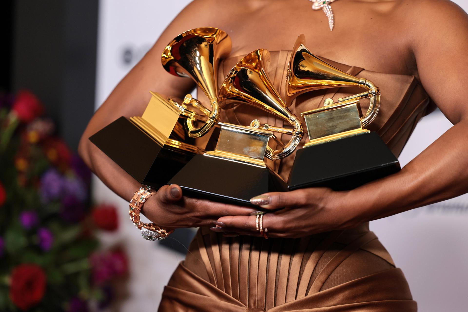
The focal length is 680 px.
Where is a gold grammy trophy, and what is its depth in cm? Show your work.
Pixel: (169, 115)
Opposite edges: (131, 174), (220, 30)
Span in the image = sqrt((220 - 131)^2 + (174 - 30)^2) = 169 px
Real span: about 21.9 cm
Distance = focal length * real span / span in the image = 680 * 21.9 / 169 = 88.1 cm
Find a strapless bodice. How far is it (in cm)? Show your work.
Pixel: (385, 123)
Opposite edges: (198, 93), (427, 106)
Span in the image = sqrt((427 - 198)^2 + (106 - 93)^2) = 229 px
Real span: about 29.7 cm
Distance = focal length * real span / span in the image = 680 * 29.7 / 229 = 88.2 cm
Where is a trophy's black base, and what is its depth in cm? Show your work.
Pixel: (226, 180)
Opposite edges: (170, 179), (287, 185)
Span in the image = sqrt((287 - 170)^2 + (185 - 179)^2) = 117 px
Real span: about 13.5 cm
Distance = focal length * real span / span in the image = 680 * 13.5 / 117 = 78.5 cm
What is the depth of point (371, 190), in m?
0.773
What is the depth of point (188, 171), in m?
0.816
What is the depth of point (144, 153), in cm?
86.1
